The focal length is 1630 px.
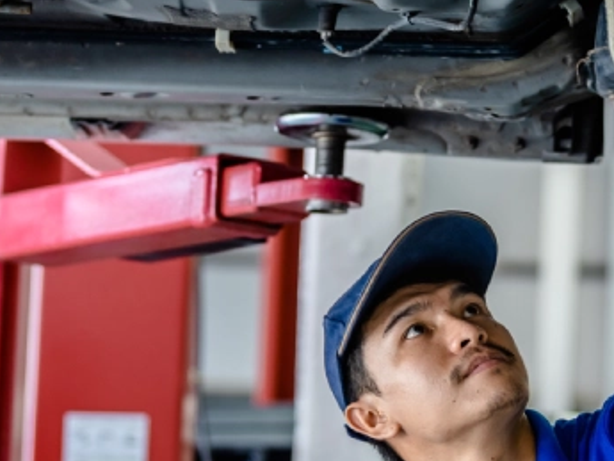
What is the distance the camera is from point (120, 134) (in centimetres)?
261

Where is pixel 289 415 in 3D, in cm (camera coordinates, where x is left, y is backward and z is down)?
(5, -463, 53)

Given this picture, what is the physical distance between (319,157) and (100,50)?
1.12 feet

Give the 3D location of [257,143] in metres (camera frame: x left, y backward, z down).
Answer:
(0.08, -2.60, -0.14)

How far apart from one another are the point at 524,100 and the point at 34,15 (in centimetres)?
66

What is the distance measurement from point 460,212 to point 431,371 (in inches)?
10.7

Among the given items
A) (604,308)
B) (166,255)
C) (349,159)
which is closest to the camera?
(166,255)

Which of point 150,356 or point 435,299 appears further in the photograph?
point 150,356

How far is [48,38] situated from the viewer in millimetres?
2260

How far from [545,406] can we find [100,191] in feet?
22.4

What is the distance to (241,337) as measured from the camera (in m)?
10.5

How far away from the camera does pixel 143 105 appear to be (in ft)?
7.97

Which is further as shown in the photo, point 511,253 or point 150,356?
point 511,253

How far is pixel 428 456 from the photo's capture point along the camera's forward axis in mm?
2127

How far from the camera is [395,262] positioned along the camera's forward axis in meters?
2.19

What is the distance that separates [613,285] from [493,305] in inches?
33.3

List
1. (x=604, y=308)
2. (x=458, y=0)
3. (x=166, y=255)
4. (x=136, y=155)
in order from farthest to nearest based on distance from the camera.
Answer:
(x=604, y=308), (x=136, y=155), (x=166, y=255), (x=458, y=0)

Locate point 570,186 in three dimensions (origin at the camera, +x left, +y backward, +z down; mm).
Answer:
(-1511, -9335, -257)

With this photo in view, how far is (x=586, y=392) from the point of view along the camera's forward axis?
9695mm

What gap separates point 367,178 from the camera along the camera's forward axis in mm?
4248

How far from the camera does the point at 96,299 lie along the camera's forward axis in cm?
371

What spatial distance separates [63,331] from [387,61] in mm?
1662
